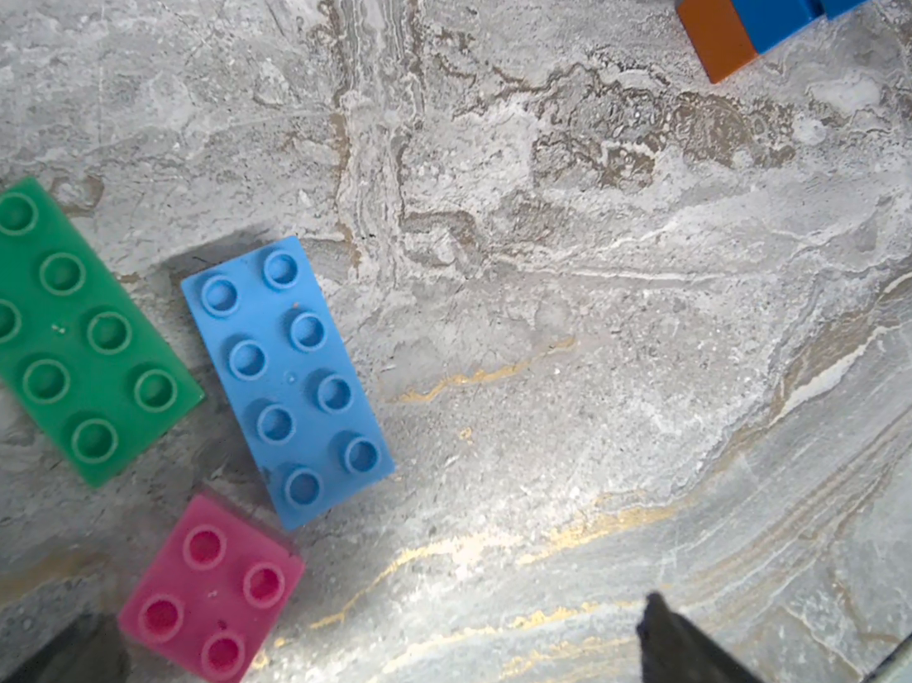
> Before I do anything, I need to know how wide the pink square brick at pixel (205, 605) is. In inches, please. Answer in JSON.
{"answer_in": 1.2}
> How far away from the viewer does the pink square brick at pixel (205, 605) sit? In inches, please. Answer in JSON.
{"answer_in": 5.1}
